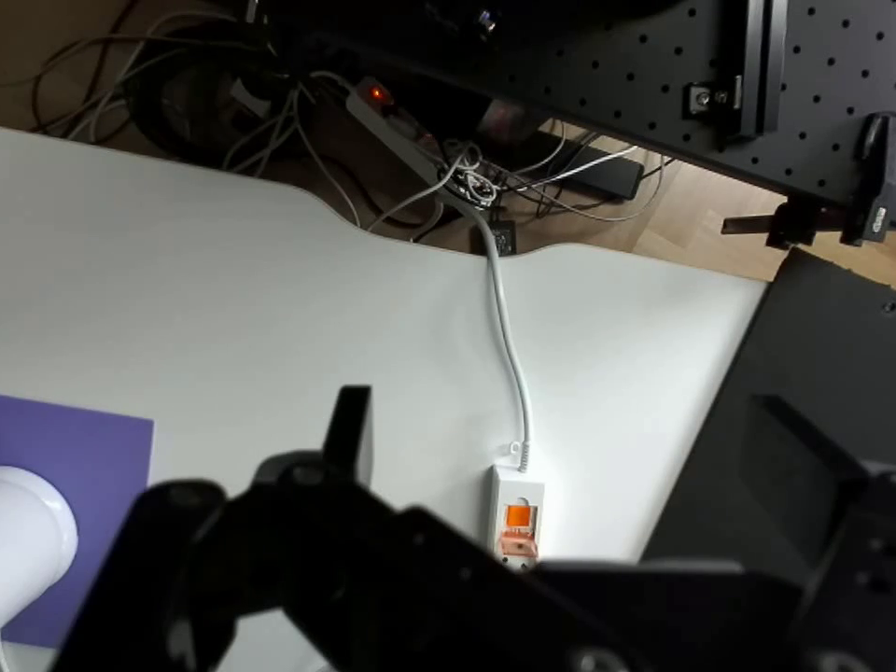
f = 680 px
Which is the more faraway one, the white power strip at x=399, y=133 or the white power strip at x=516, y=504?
the white power strip at x=399, y=133
